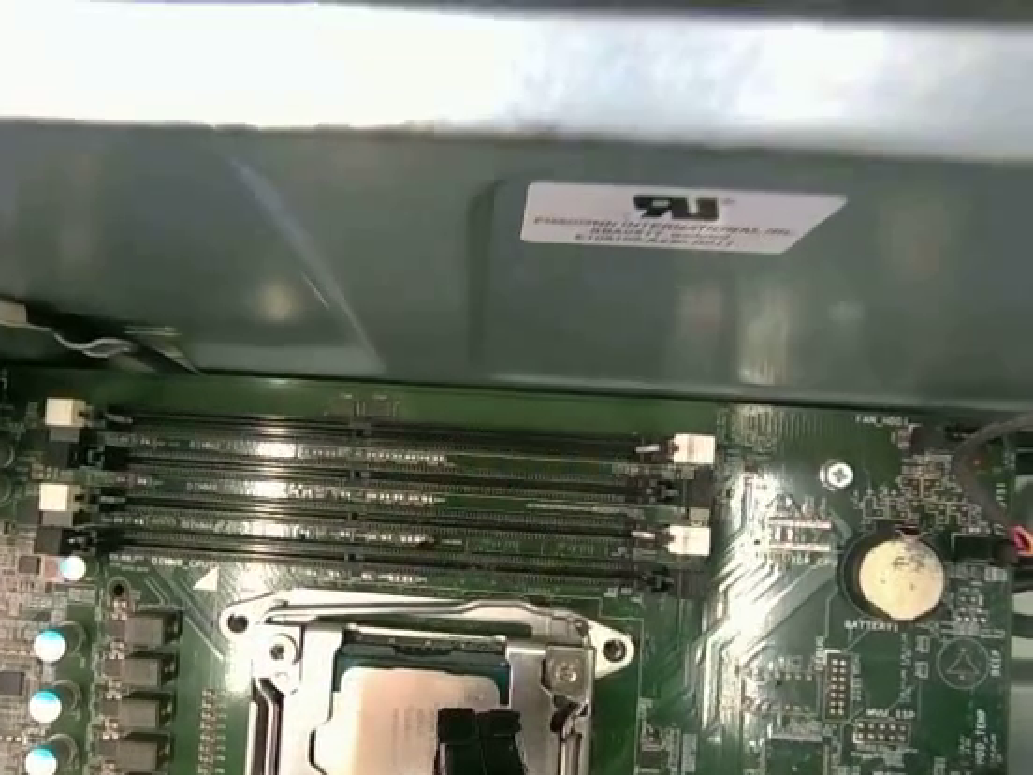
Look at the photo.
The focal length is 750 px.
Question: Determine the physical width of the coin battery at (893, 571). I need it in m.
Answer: 0.022 meters

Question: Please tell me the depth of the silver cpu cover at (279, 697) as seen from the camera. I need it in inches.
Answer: 7.2 inches

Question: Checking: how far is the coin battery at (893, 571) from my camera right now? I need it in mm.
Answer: 175 millimeters

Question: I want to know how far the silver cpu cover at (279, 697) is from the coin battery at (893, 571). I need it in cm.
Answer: 15.0 centimeters

